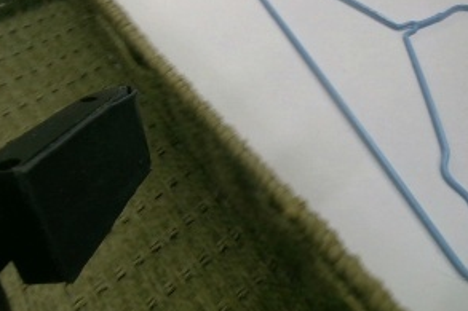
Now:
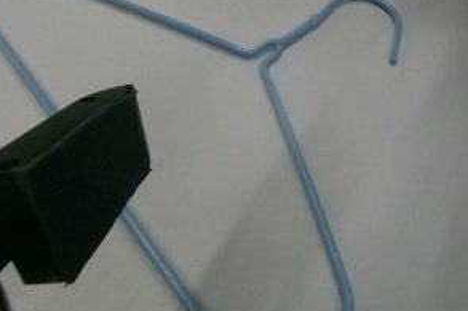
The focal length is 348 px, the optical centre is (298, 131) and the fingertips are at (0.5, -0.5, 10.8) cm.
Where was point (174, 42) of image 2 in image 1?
[353, 13]
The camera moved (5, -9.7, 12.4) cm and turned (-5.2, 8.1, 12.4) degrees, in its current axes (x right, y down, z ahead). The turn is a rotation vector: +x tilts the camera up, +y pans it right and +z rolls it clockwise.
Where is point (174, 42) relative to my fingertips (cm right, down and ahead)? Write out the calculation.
Match in image 1: (353, 13)
Lens distortion: small
With the camera's turn undone = (353, 13) rotated by (5.2, -8.1, -12.4) degrees = (274, -26)
Disparity in x = 274 - 174 = 100 px
Pixels from centre = 274 - 298 = -24 px
Depth = (focal length * move right - pixels from centre * move ahead) / disparity = (348 * 5 - (-24) * 12.4) / 100 = (1740 - (-297.6)) / 100 = 2037.6 / 100 = 20.4 cm
Right of the camera = (x - centre x) * depth / focal length = (174 - 298) * 20.4 / 348 = -7.3 cm
Down from the camera = (y - centre y) * depth / focal length = (42 - 131) * 20.4 / 348 = -5.2 cm
Offset = (right, down, depth) - fingertips = (-7.3, -5.2, 20.4) - (0.5, -0.5, 10.8) = (-7.8, -4.7, 9.6) cm
Between the fingers? no
